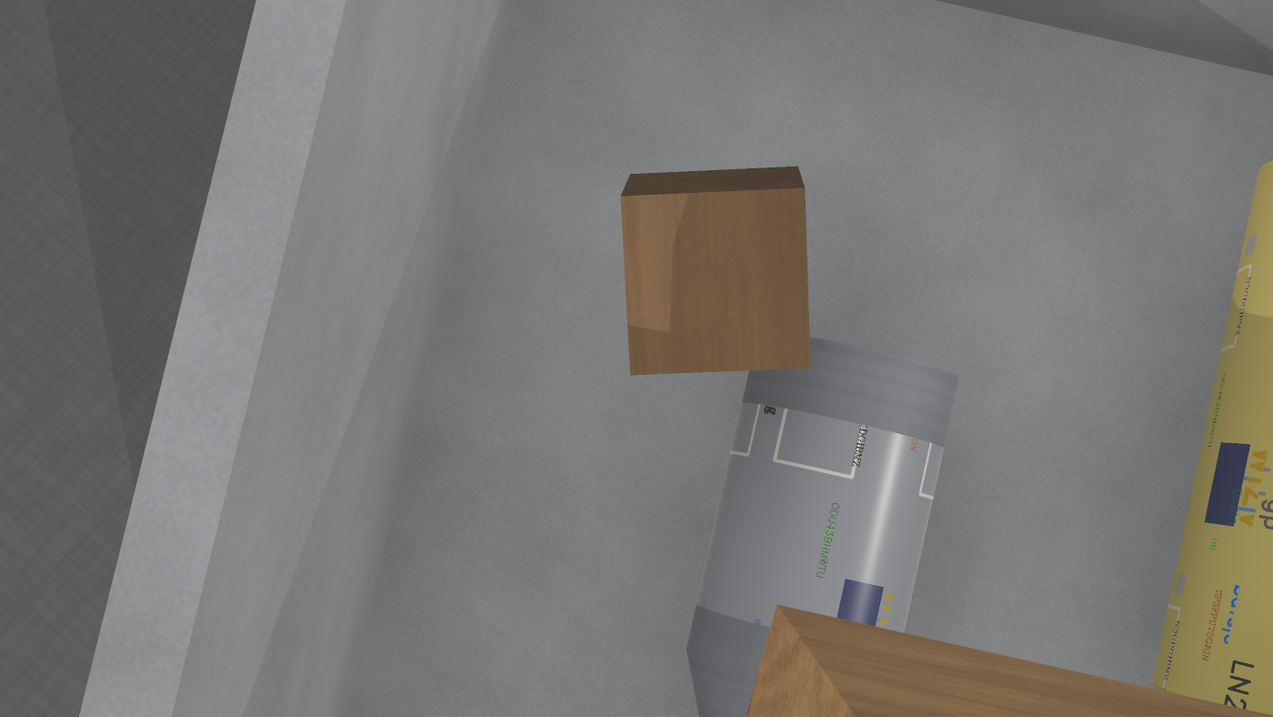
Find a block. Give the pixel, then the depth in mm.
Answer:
(716,270), 329 mm

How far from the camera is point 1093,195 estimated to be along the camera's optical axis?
1.315 ft

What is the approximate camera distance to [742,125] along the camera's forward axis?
40.2 cm

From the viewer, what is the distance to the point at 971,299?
0.399 m

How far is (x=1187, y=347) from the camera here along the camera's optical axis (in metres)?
0.398

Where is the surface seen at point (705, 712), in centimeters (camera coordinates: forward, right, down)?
(36.5, 1.4, 7.2)

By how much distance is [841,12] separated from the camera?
40.4cm

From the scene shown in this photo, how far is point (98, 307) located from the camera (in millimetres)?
402

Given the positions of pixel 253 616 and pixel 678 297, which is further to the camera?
pixel 678 297

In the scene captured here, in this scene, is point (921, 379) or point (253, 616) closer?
point (253, 616)

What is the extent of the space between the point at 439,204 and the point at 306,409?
9.7 cm

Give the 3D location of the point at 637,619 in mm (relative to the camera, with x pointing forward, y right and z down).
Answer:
(395, 0, 57)

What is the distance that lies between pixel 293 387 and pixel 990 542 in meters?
0.192

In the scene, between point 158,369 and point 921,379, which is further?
point 158,369

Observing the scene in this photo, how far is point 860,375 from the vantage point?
13.98 inches

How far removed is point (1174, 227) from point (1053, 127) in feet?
0.114

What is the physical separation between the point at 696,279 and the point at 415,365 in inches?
3.03

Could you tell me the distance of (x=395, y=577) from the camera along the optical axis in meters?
0.395
